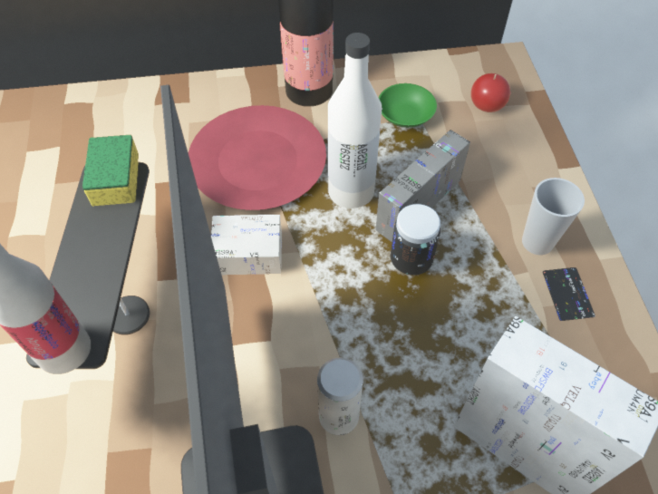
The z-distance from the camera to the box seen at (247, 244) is 94.3 cm.
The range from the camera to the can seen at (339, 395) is 72.7 cm.
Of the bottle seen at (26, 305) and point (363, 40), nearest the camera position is the bottle seen at (26, 305).
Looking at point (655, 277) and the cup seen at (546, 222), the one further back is point (655, 277).
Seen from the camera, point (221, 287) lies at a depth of 80.0 cm.
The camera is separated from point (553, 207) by 96.7 cm.
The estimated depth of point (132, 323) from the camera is 91.9 cm.
